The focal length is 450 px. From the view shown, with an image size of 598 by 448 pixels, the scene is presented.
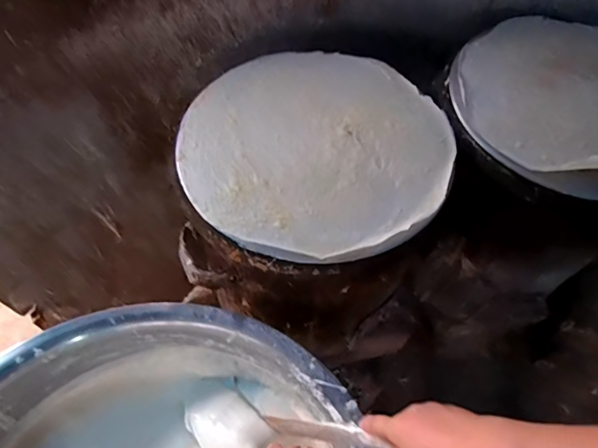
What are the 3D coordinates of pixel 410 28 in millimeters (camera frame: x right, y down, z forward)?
(217, -379, 853)

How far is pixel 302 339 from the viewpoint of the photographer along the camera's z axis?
0.74m

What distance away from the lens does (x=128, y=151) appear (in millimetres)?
923

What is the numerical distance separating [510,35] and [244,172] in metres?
0.52

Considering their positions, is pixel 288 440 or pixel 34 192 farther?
pixel 34 192

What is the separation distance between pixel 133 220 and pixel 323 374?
66.3 cm

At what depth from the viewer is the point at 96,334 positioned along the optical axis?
0.58 metres

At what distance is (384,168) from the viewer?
585 mm

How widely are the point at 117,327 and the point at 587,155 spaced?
0.67 meters

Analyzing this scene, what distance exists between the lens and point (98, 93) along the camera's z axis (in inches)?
31.36

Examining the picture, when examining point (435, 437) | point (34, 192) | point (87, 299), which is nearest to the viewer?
point (435, 437)

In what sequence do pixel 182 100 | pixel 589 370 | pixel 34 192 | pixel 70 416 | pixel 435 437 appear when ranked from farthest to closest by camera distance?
pixel 589 370
pixel 182 100
pixel 34 192
pixel 70 416
pixel 435 437

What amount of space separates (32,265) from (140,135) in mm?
316

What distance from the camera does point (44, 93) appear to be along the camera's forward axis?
731 mm

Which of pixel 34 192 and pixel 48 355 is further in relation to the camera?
pixel 34 192

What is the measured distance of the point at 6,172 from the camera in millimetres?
744

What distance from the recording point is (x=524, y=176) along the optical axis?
0.59 metres

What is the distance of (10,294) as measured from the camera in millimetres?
826

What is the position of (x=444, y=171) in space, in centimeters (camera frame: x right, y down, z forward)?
(19.5, -7.1, 58.5)

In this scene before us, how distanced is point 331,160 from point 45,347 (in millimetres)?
422

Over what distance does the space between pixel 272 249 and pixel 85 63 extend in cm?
48.6

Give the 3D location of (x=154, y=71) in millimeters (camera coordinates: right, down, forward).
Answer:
(-262, -279, 827)

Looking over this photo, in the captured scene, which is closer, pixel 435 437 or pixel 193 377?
pixel 435 437
